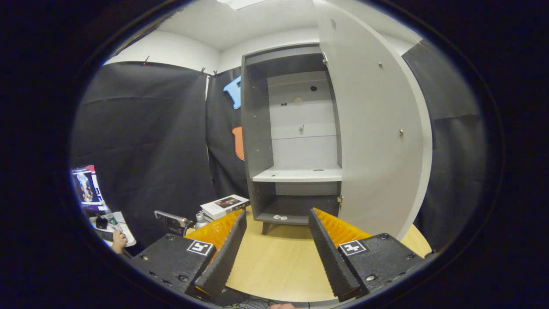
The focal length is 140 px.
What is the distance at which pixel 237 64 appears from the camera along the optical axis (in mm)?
1289

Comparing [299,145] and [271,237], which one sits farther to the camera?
[299,145]

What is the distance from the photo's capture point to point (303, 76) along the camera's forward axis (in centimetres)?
69.8

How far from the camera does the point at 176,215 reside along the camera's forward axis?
0.826 metres

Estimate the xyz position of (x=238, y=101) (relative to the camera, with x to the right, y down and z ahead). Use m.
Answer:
(-0.306, -0.511, 1.079)

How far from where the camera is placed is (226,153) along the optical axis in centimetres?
113.6

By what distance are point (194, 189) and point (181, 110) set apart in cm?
77.9

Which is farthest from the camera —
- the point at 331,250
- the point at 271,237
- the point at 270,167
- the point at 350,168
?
the point at 270,167

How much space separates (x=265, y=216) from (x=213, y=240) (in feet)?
1.696

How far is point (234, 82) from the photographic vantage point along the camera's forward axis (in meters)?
1.090

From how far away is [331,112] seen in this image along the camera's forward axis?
665mm

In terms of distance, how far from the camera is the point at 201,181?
1061mm

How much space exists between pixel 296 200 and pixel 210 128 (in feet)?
3.252

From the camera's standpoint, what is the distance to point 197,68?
42.79 inches

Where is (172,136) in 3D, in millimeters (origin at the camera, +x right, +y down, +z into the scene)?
(-826, -168, 900)

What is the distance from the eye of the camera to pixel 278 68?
618 millimetres

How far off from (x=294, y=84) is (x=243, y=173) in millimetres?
839

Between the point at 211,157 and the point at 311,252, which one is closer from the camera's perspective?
the point at 311,252

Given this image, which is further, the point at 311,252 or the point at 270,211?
the point at 270,211

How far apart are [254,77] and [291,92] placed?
9.52 inches

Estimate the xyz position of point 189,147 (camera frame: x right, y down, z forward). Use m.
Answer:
(-0.707, -0.073, 1.003)

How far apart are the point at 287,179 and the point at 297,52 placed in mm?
635

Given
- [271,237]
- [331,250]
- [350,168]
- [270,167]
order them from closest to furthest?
[331,250], [350,168], [271,237], [270,167]
